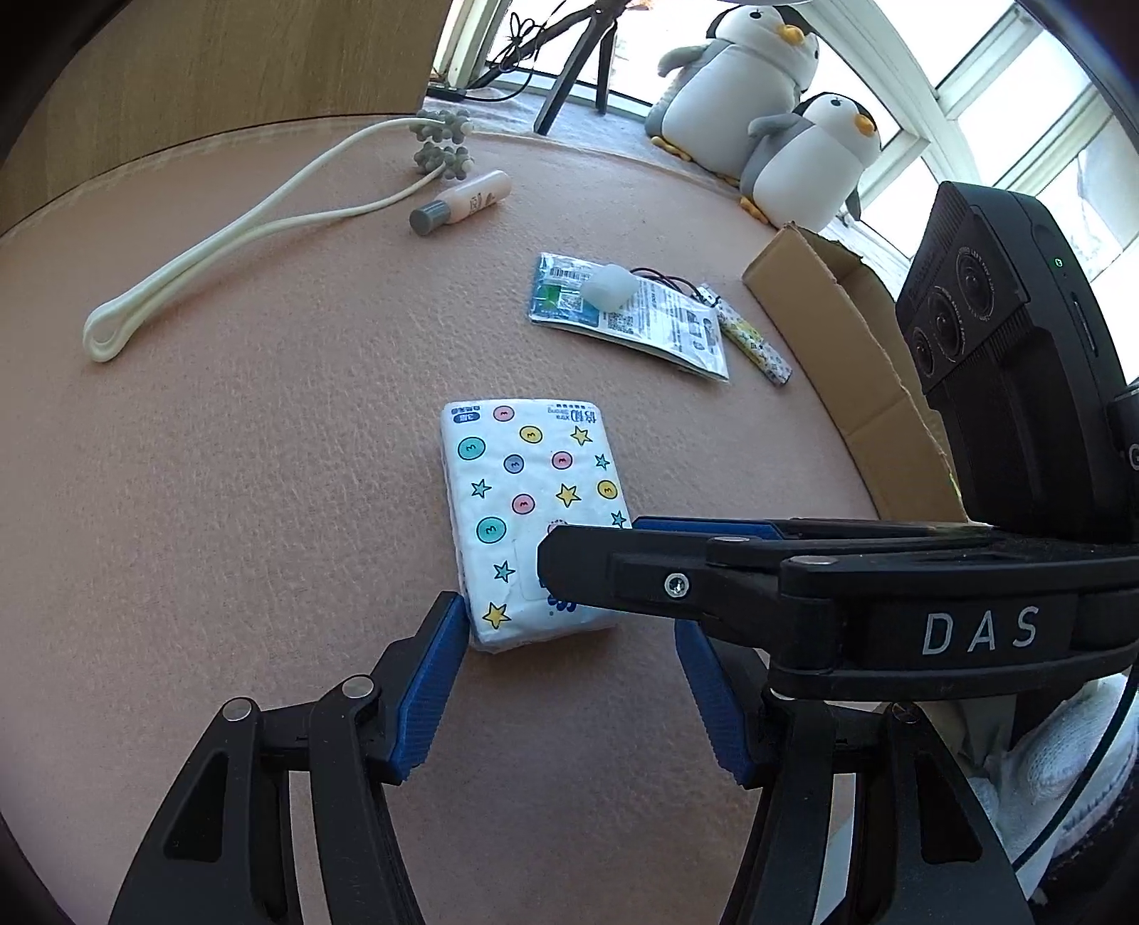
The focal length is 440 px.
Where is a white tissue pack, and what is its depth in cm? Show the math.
Location: (534, 513)
Edge pixels: (453, 531), (628, 507)
Size in pixels = √((628 − 453)² + (531 − 507)²) = 177 px
Actual size ≈ 5.4 cm
Distance = focal length × actual size ÷ size in pixels = 440 × 5.4 ÷ 177 = 13.4 cm
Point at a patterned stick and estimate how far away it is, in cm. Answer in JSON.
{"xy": [755, 342], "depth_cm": 24.8}
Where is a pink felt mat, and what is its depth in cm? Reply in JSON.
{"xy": [250, 463], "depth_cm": 12.0}
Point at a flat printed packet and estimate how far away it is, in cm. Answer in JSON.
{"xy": [641, 314], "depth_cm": 21.0}
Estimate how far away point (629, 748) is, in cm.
13.1
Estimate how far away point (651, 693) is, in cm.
14.2
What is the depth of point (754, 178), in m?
0.385
